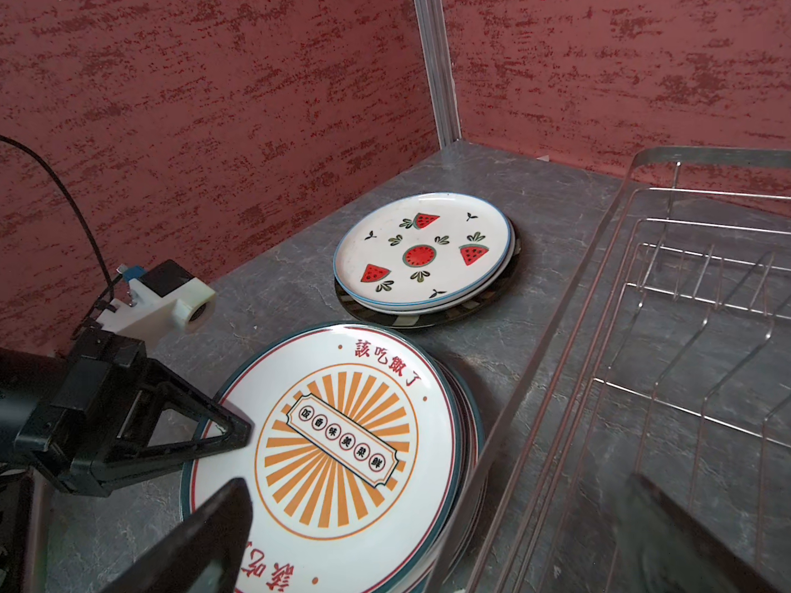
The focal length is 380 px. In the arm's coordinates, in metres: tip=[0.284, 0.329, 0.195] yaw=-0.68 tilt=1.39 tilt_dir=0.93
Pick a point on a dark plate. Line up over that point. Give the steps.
Dark plate: at (484, 300)
Going straight down, the gripper lands: below the image
Gap right in the image ≈ 0.028 m
Gap up in the image ≈ 0.240 m
Image right, in the arm's axes = (cos(yaw), sin(yaw)) = (cos(-0.68), sin(-0.68)) = (0.778, -0.629)
Image up, in the arm's axes = (-sin(yaw), cos(yaw)) = (0.629, 0.778)
Move = gap right × image right + gap up × image up = 0.028 × (0.778, -0.629) + 0.240 × (0.629, 0.778) = (0.173, 0.169) m
Target = tip + move = (0.284, 0.329) + (0.173, 0.169) = (0.457, 0.498) m
Length of the move = √(0.173² + 0.169²) = 0.242 m
Already lined up (within 0.02 m)? 0.242 ≥ 0.02, so no
